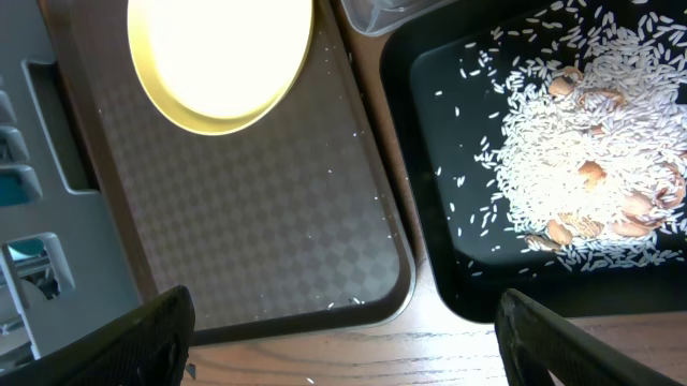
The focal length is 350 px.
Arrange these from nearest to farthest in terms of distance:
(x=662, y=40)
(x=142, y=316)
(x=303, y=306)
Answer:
(x=142, y=316), (x=662, y=40), (x=303, y=306)

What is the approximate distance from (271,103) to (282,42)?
48mm

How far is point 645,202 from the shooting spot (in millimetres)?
201

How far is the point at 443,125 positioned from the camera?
0.239 m

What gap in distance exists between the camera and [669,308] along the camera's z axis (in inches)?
7.08

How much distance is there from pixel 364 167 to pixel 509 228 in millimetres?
109

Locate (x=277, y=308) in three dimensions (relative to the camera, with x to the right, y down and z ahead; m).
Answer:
(-0.057, 0.106, 0.316)

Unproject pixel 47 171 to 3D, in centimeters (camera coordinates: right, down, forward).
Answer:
(-29.6, -2.1, 34.9)

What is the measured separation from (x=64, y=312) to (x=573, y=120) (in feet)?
1.467

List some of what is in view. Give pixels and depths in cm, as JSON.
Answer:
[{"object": "brown tray", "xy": [247, 214], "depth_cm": 31.3}, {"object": "yellow plate", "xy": [220, 54], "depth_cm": 29.8}, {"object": "black tray", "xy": [430, 161], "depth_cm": 24.5}]

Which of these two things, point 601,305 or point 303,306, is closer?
point 601,305

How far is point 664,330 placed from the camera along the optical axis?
0.210 m

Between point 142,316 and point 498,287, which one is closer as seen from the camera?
point 142,316

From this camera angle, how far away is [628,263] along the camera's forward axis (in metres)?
0.209

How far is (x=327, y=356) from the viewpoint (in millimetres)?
306

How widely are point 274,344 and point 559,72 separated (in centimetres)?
31.5

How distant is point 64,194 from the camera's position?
356 millimetres

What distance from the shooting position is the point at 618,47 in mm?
197
